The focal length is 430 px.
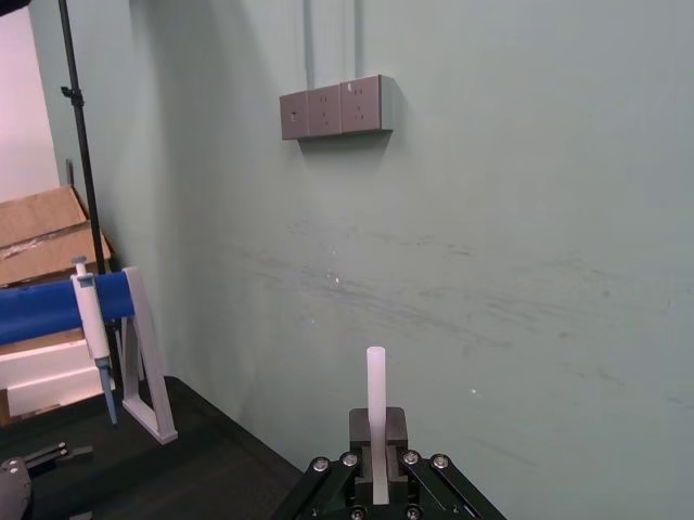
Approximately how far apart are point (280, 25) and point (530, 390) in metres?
0.836

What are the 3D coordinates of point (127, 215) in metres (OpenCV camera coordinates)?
(-0.887, -0.206, 1.684)

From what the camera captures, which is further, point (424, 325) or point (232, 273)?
point (232, 273)

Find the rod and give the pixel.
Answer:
[376, 416]

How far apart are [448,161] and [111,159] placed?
1544mm

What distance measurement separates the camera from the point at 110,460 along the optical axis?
0.633 meters

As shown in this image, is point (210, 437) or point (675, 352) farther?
point (210, 437)

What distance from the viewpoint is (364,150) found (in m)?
0.779

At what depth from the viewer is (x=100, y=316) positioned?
0.600 m

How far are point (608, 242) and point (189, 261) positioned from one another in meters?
1.182

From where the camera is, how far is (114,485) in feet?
1.911

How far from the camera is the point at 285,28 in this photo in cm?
86.7

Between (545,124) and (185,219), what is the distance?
1.091 metres

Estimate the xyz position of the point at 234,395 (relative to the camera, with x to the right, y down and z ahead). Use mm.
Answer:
(-358, 397, 1309)

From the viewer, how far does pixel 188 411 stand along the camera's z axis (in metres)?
0.766

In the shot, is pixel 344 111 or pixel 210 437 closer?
pixel 210 437

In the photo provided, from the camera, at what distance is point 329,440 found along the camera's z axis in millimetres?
1009

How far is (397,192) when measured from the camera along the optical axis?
0.744 meters
